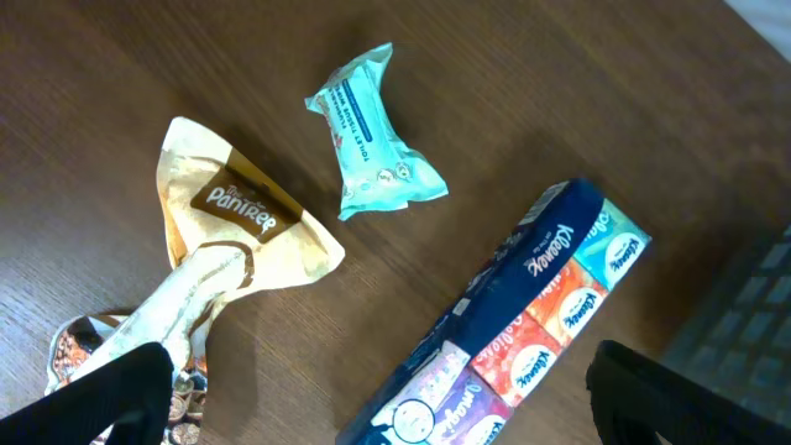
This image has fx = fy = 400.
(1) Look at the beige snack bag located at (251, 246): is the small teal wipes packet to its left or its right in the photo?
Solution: Right.
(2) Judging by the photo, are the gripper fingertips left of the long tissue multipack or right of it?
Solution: Left.
